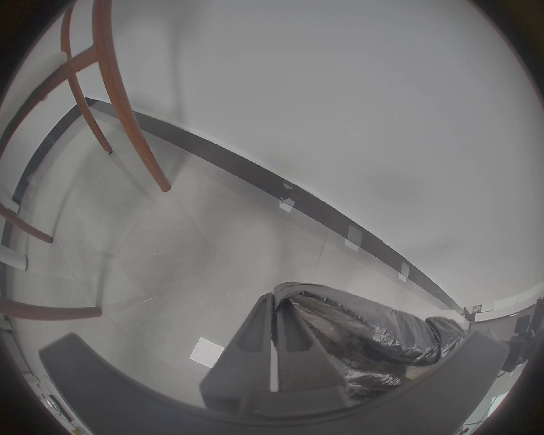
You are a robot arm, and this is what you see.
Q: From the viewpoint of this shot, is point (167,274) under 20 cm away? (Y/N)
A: N.
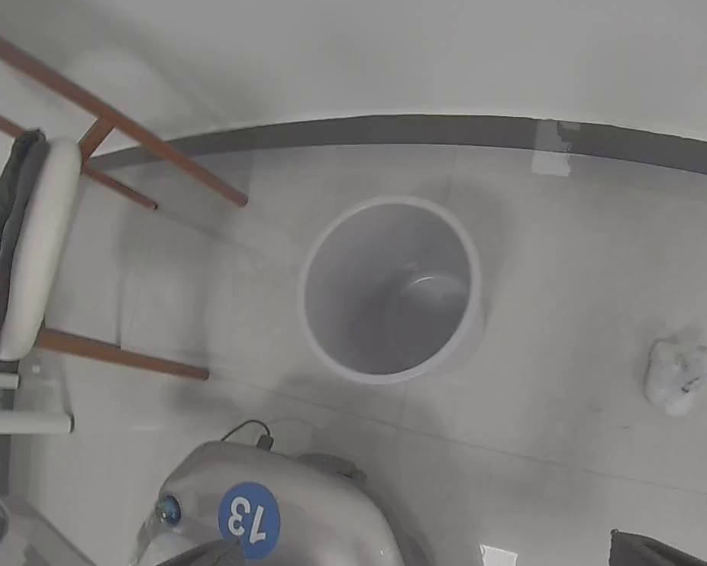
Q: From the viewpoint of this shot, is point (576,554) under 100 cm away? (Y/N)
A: Y.
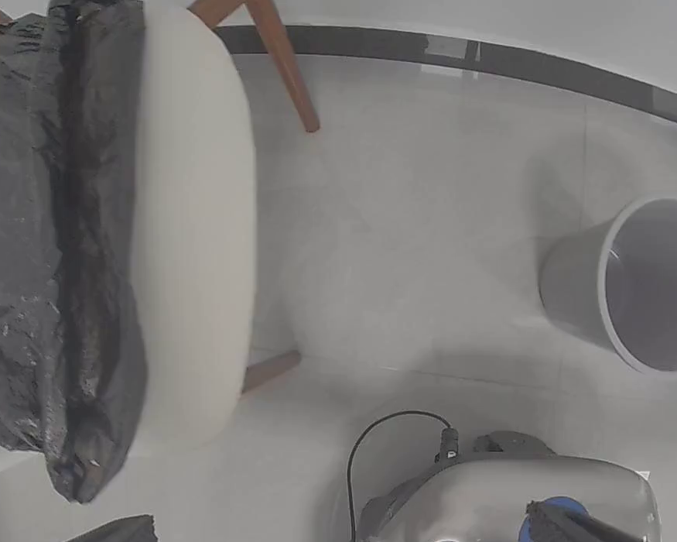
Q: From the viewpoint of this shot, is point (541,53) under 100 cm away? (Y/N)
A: Y.
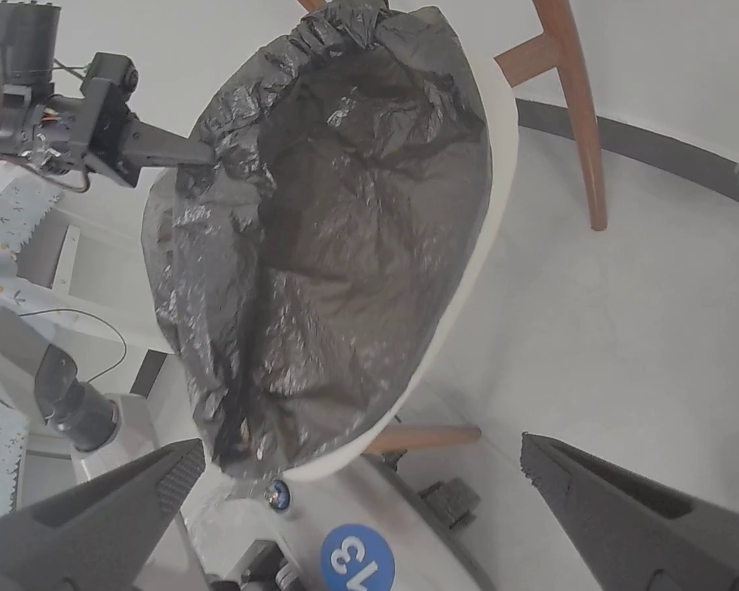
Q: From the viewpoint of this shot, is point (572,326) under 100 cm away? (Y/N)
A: Y.
